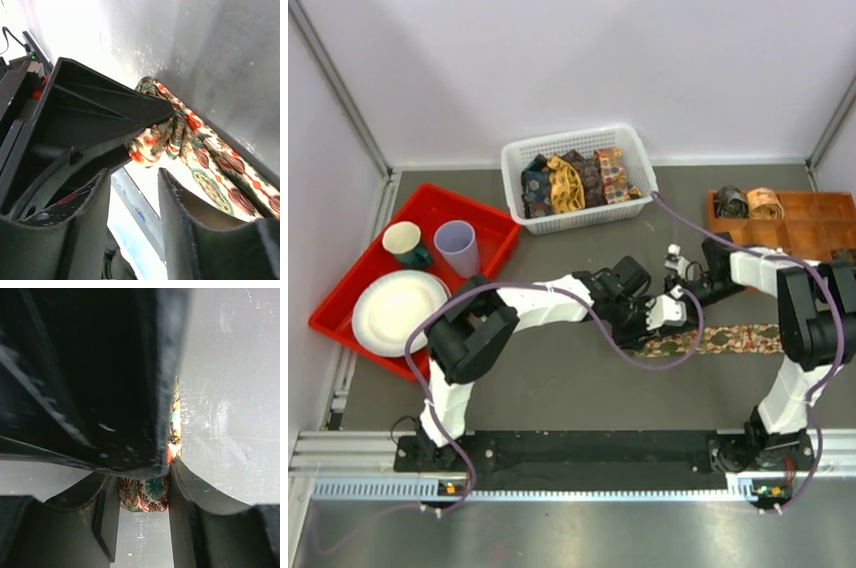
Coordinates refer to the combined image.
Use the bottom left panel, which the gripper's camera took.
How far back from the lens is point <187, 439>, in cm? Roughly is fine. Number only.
15
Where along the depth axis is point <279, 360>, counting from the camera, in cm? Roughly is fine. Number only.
15
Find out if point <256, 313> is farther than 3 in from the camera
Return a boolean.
True
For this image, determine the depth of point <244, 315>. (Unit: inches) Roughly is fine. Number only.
6
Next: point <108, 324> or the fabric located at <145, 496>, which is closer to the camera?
point <108, 324>
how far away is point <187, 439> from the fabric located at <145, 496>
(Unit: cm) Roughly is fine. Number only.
5
